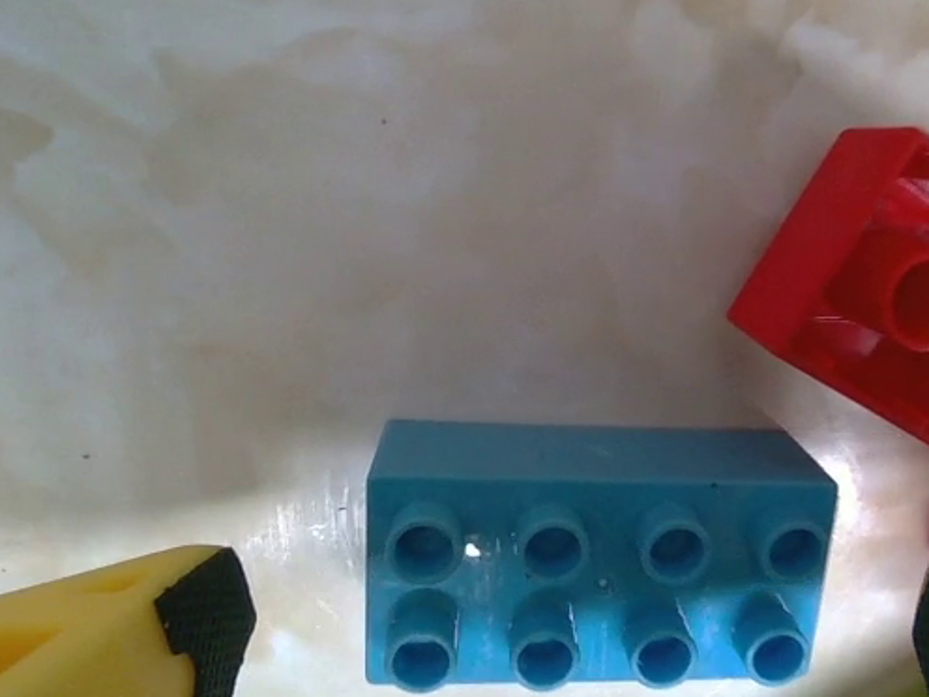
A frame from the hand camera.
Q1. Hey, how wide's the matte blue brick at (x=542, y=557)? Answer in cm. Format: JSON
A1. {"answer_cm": 3.5}

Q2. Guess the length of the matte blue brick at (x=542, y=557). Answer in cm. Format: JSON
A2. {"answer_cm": 6.1}

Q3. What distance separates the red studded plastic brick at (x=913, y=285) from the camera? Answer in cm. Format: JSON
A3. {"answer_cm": 9.7}

